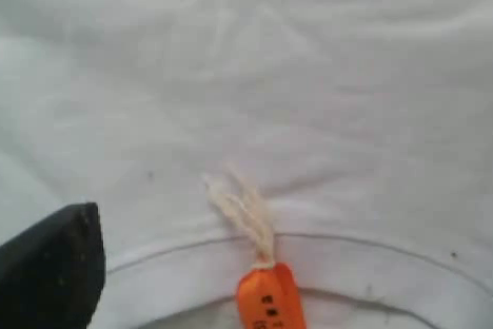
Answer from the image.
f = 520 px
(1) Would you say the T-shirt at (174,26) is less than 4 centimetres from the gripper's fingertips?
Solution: no
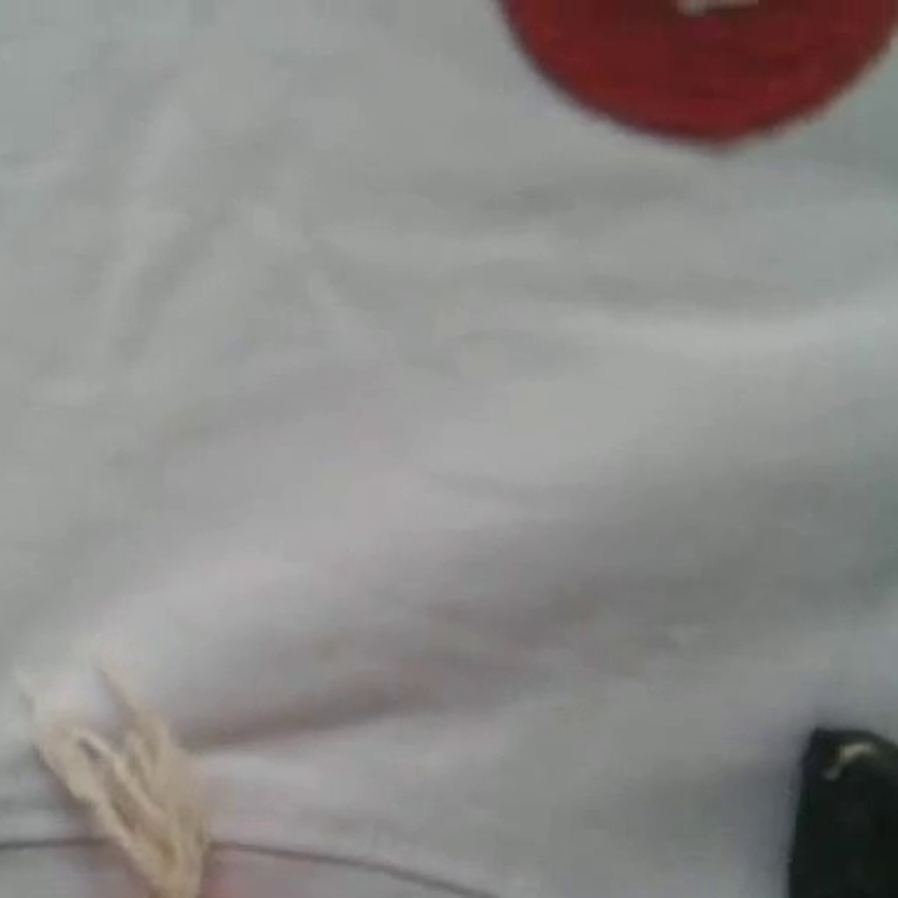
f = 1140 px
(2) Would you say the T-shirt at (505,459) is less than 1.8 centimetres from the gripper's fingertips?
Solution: no
